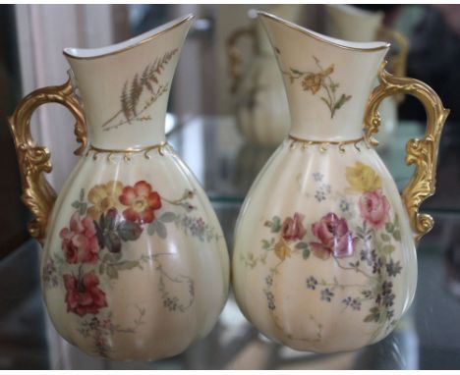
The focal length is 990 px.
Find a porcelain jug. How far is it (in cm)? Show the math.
Position in the image: (125, 209)
Edges: (104, 47), (140, 359)
Size in pixels = sqrt((140 - 104)^2 + (359 - 47)^2) = 314 px
Actual size: about 17.1 cm
Distance from the camera = focal length * actual size / size in pixels = 990 * 17.1 / 314 = 53.9 cm
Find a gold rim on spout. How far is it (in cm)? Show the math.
Position in the image: (324, 36)
Edges: (256, 12), (387, 48)
Size in pixels = sqrt((387 - 256)^2 + (48 - 12)^2) = 136 px
Actual size: about 7.2 cm
Distance from the camera = focal length * actual size / size in pixels = 990 * 7.2 / 136 = 52.4 cm
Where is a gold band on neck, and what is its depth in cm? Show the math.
Position in the image: (127, 151)
Edges: (86, 154), (167, 143)
Size in pixels = sqrt((167 - 86)^2 + (154 - 143)^2) = 82 px
Actual size: about 4.5 cm
Distance from the camera = focal length * actual size / size in pixels = 990 * 4.5 / 82 = 54.3 cm
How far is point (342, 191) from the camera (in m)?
0.539
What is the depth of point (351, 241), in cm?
53.6
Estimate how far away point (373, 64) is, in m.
0.533
